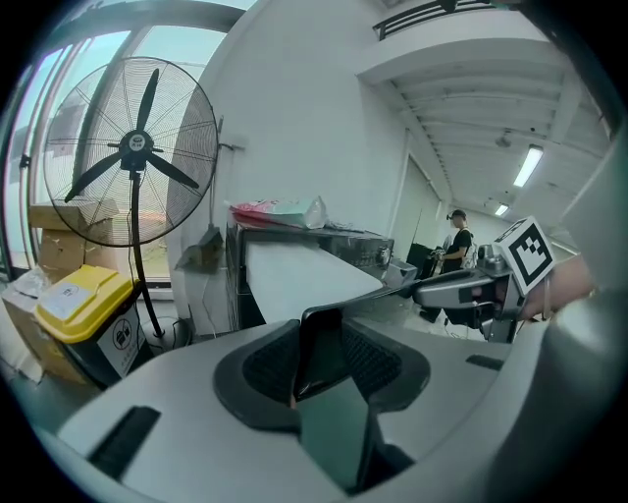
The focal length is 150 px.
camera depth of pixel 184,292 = 74.8 centimetres
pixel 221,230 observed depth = 82.1 centimetres
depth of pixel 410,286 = 18.1 centimetres
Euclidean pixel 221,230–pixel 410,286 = 97.3 centimetres
